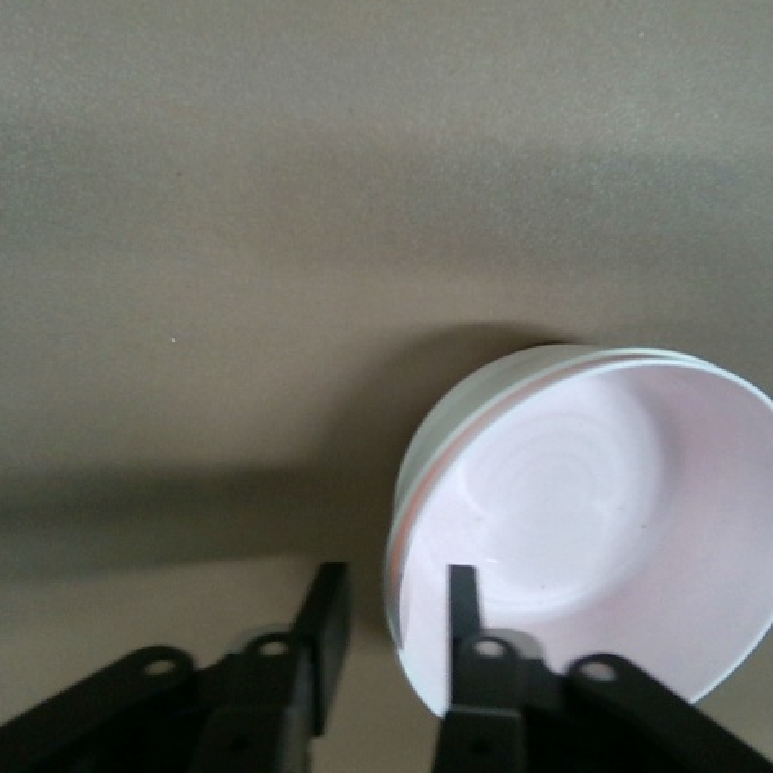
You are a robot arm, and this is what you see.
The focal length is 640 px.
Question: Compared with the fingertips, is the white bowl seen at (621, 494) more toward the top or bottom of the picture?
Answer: Top.

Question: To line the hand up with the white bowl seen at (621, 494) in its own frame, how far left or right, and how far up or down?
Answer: 6.7 cm right / 2.7 cm up.

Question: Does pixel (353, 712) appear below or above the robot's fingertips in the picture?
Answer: Below.

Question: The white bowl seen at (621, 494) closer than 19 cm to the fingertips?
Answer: Yes.

